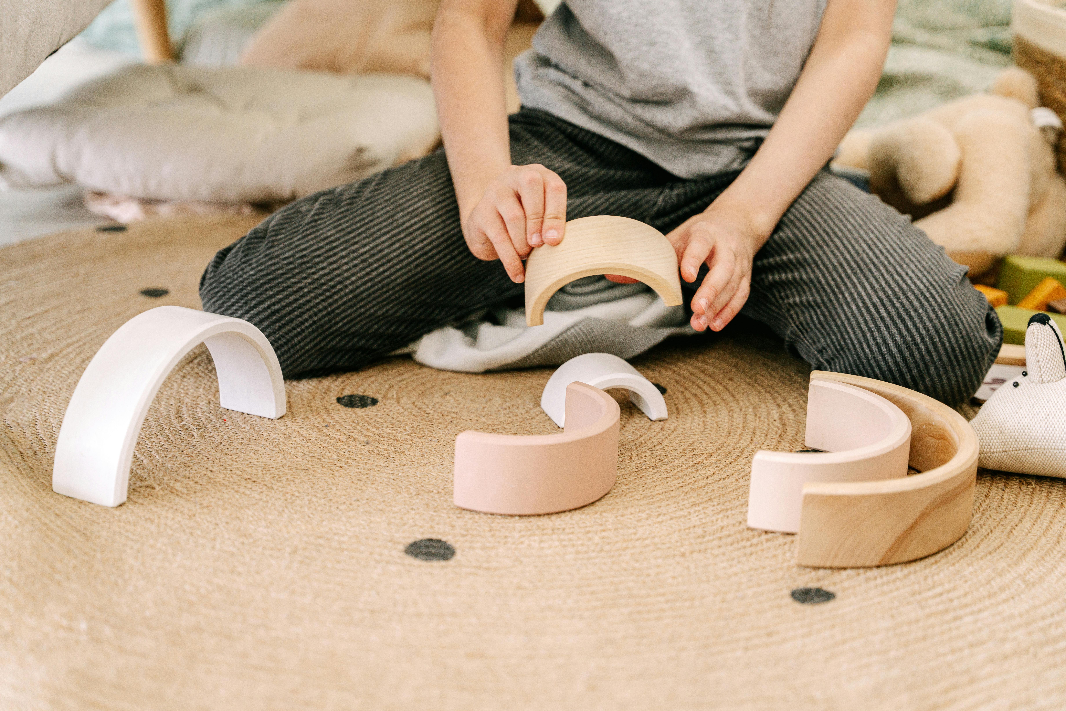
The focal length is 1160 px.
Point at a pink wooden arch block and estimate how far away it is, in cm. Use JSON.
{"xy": [542, 462], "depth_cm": 68.6}
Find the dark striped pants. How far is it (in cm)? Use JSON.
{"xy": [431, 276], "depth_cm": 90.8}
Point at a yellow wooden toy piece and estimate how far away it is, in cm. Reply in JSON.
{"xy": [601, 259], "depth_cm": 74.4}
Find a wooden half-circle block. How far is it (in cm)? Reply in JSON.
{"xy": [138, 385], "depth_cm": 68.3}
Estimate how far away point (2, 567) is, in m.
0.634
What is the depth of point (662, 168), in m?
0.970
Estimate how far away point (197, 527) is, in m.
0.679
